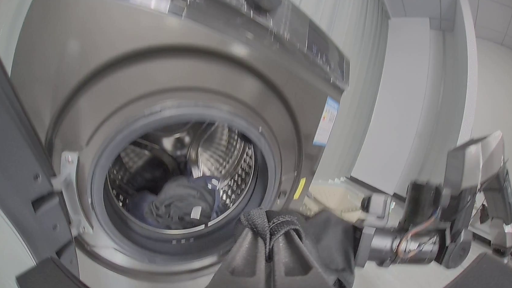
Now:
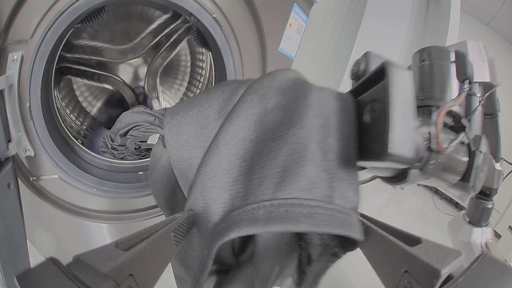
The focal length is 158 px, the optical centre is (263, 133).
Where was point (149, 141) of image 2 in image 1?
[193, 214]
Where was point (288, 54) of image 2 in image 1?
[320, 144]
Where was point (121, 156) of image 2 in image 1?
[166, 224]
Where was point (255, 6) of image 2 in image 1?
[295, 112]
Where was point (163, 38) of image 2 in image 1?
hidden
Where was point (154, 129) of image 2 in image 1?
[196, 202]
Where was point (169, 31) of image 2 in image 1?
hidden
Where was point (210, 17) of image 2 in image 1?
[256, 132]
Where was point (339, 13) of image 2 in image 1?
[362, 65]
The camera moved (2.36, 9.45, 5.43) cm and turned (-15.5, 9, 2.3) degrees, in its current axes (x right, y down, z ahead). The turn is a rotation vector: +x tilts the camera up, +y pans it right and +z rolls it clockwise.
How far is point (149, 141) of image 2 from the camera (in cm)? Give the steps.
In image 1: (193, 214)
Lens distortion: too large to triangulate
Depth ≈ 29.0 cm
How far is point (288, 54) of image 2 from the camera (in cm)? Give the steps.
In image 1: (320, 144)
Lens distortion: too large to triangulate
Depth ≈ 32.8 cm
